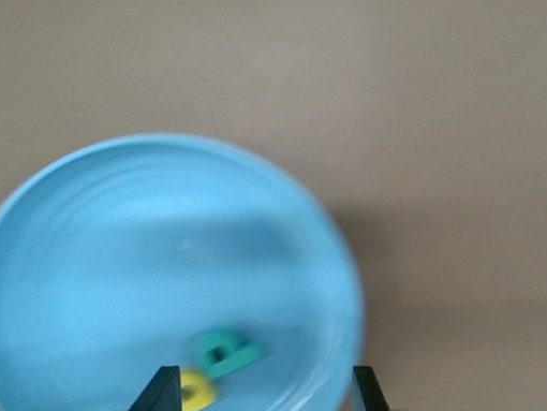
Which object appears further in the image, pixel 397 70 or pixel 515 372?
pixel 515 372

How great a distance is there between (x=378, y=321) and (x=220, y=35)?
0.598ft

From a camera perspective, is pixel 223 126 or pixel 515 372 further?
pixel 515 372

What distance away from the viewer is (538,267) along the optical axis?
0.241 metres

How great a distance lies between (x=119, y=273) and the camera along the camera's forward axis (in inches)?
9.02

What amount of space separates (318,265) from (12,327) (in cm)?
16.4

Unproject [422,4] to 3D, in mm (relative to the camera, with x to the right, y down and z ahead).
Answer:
(80, -107, 223)

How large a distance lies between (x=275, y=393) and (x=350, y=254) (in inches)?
3.56

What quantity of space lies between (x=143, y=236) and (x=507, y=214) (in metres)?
0.208

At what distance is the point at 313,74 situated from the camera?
0.226 metres

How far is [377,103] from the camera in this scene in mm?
228

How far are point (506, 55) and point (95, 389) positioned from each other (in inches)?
11.68

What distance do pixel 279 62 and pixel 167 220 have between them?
0.103 m

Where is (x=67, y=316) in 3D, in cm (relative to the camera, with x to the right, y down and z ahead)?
(-11.3, 6.1, 22.9)

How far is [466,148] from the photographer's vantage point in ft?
0.762

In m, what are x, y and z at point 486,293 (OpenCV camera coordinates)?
(0.128, 0.053, 0.242)

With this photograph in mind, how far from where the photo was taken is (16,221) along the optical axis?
0.685 feet

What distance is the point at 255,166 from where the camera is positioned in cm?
20.5

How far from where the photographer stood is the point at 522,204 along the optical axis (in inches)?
9.31

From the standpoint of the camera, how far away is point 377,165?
0.761ft
